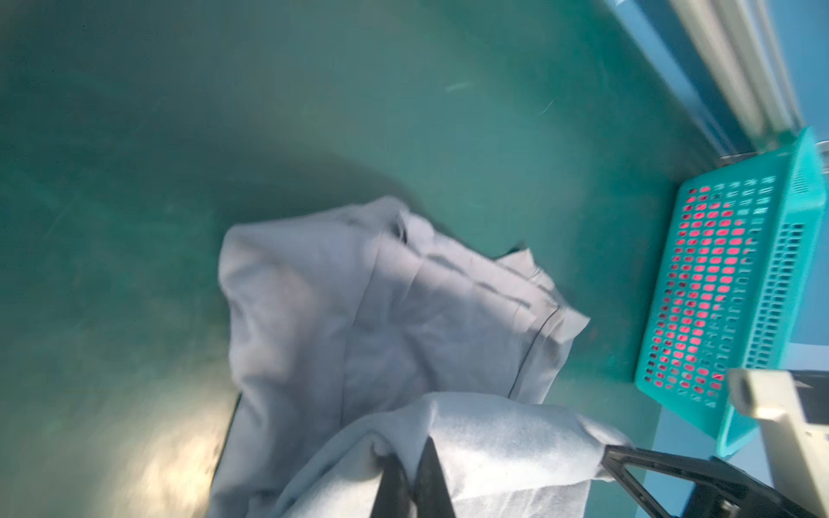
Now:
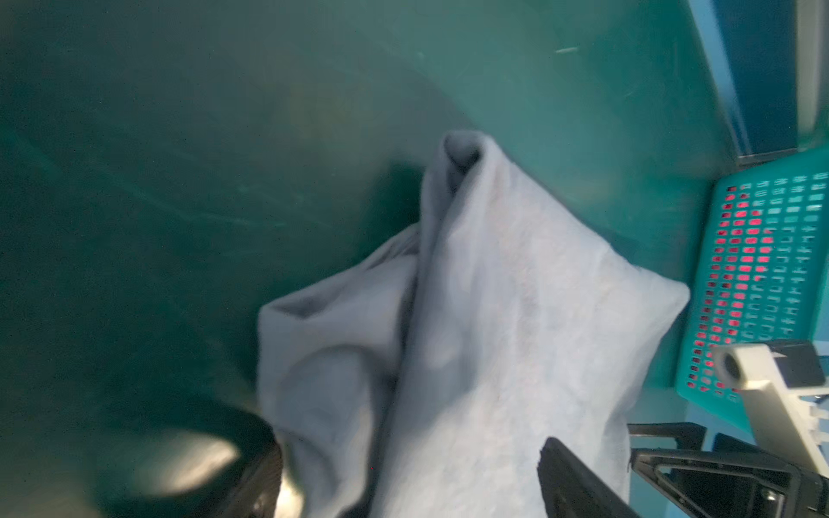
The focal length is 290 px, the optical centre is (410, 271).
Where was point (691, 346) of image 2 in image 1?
[649, 343]
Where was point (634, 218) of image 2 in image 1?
[558, 219]
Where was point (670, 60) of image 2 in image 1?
[598, 77]
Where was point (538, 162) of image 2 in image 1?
[434, 176]
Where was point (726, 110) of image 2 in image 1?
[696, 116]
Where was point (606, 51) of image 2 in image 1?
[509, 80]
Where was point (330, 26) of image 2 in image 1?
[235, 97]
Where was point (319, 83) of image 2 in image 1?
[228, 135]
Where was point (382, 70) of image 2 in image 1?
[278, 121]
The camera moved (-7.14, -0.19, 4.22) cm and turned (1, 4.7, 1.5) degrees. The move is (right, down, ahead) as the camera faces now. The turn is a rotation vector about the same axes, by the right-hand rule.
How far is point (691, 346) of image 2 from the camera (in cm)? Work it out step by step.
In image 1: (649, 343)
Lens distortion: small
With the camera's turn undone = (649, 343) rotated by (-1, -4.7, -1.5) degrees = (614, 338)
Disparity in x = 614 - 691 = -77 px
Pixels from centre = 614 - 410 = 204 px
Depth = (focal length * move right - pixels from centre * move ahead) / disparity = (290 * (-7.14) - 204 * 4.22) / (-77) = (-2070.6 - 860.88) / (-77) = -2931.48 / (-77) = 38.1 cm
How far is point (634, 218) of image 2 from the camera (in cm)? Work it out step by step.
In image 1: (558, 219)
Lens distortion: small
With the camera's turn undone = (558, 219) rotated by (-1, -4.7, -1.5) degrees = (528, 223)
Disparity in x = 528 - 634 = -106 px
Pixels from centre = 528 - 410 = 118 px
Depth = (focal length * move right - pixels from centre * move ahead) / disparity = (290 * (-7.14) - 118 * 4.22) / (-106) = (-2070.6 - 497.96) / (-106) = -2568.56 / (-106) = 24.2 cm
